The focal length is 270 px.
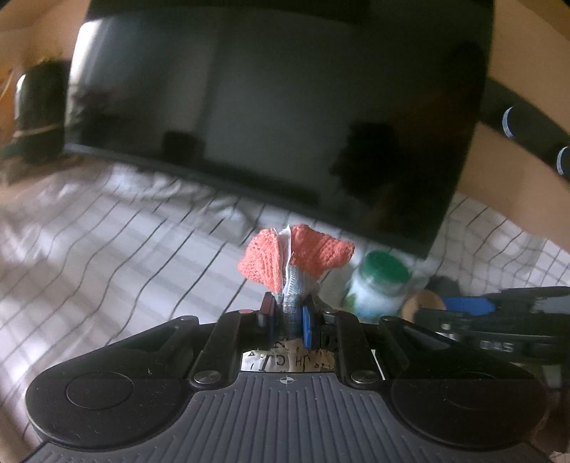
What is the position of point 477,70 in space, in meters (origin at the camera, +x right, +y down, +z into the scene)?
(0.242, -0.213, 0.222)

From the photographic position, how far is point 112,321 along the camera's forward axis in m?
0.254

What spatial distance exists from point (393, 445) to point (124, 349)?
0.249 ft

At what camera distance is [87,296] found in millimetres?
265

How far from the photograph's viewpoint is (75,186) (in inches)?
14.73

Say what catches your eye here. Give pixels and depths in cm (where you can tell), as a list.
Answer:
- ring (422,301)
- black appliance (39,107)
- bunched knit cloth (302,253): 15.4 cm
- checked tablecloth (106,256): 29.0 cm

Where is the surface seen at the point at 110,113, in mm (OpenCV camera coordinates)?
(-321, -229, 373)

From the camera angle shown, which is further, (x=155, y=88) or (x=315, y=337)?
(x=155, y=88)

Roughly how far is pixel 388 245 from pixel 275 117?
227mm

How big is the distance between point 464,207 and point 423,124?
0.202 meters

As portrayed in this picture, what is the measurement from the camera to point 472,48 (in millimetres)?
211

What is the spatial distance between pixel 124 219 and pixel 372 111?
0.364 m

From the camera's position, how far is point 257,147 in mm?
347

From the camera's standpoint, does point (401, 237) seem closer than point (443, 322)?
No

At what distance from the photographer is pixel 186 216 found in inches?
15.20

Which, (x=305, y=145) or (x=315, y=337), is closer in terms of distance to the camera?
(x=315, y=337)

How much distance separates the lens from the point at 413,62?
0.245 meters

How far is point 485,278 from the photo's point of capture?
419 millimetres
